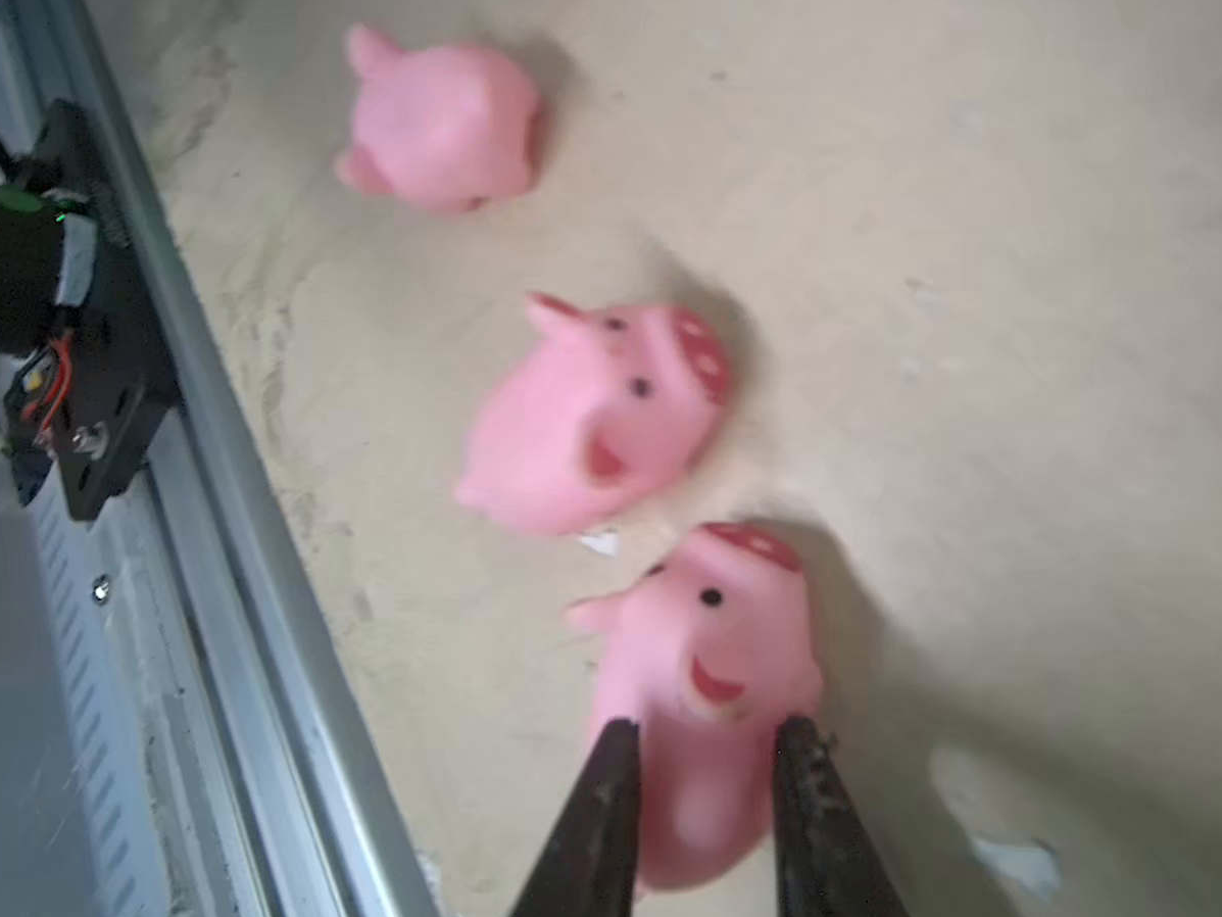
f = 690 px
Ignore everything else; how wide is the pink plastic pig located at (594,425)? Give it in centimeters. Close to 3.4 cm.
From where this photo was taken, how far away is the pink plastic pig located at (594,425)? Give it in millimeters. 103 mm or so.
